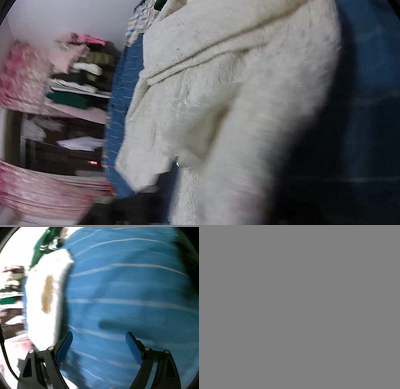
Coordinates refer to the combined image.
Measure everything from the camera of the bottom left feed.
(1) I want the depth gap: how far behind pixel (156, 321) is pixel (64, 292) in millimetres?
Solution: 88 mm
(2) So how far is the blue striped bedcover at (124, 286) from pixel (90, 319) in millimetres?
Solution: 82 mm
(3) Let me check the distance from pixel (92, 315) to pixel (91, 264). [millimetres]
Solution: 98 mm
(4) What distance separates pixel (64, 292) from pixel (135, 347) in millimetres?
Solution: 184 mm
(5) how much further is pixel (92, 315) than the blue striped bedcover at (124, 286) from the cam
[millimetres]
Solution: 34 mm
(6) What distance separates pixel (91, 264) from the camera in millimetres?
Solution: 129 mm
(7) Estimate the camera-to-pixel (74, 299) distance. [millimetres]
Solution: 158 mm
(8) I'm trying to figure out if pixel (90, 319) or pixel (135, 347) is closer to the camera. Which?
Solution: pixel (135, 347)
